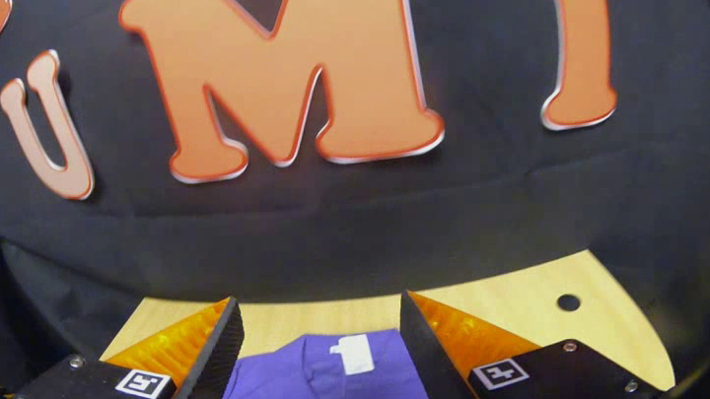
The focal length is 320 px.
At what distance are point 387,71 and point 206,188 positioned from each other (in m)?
0.298

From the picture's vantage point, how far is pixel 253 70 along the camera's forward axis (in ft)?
0.991

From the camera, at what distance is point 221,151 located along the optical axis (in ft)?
1.199

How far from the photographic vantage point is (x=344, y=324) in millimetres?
580

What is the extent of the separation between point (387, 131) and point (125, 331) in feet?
2.458

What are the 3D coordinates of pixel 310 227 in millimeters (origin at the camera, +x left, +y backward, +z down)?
(66, -468, 47)

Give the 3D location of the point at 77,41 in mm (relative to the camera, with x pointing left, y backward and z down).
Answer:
(376, -252, -242)

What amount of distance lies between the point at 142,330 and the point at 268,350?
32.3cm

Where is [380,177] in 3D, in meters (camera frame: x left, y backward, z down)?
(-0.033, -0.412, -0.032)

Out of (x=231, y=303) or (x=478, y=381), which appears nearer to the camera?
(x=478, y=381)

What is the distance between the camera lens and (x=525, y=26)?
291 millimetres

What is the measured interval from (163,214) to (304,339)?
35.3 cm

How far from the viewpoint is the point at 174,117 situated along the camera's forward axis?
33.0 centimetres

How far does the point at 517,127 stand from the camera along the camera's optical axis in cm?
37.9

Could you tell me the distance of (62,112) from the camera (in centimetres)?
30.9

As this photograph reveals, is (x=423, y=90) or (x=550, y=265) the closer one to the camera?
(x=423, y=90)

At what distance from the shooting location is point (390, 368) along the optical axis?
1.493ft

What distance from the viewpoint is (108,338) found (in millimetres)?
536

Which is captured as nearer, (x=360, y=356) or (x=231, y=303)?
(x=231, y=303)

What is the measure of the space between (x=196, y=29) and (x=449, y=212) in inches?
17.27

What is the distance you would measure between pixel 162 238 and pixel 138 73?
32.7 cm

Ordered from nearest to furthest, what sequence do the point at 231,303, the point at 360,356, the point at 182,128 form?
the point at 231,303, the point at 182,128, the point at 360,356

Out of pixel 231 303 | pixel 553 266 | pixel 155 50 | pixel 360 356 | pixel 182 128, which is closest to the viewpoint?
pixel 231 303
